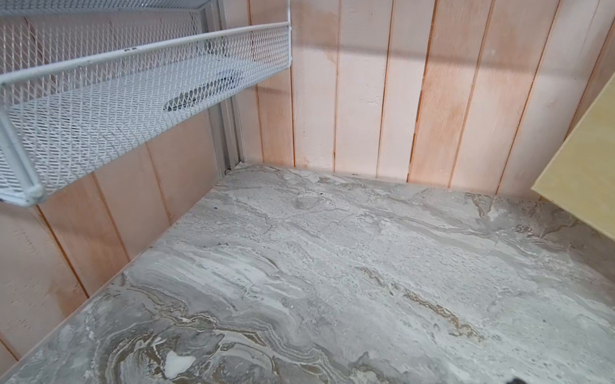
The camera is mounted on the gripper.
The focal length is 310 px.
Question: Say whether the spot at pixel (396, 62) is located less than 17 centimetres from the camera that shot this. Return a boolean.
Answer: false

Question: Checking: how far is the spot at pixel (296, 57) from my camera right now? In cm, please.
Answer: 43 centimetres

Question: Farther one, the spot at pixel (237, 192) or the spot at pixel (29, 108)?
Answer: the spot at pixel (237, 192)

